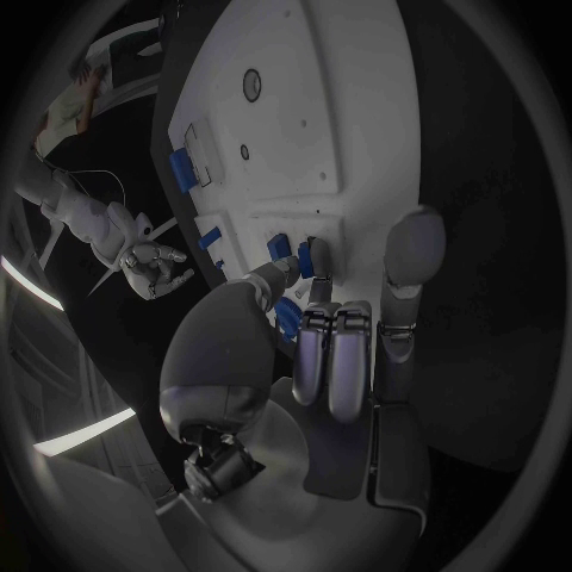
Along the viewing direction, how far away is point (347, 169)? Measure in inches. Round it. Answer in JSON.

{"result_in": 4}

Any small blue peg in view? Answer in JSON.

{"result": true}

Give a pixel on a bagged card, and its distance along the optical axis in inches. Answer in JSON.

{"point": null, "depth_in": null}

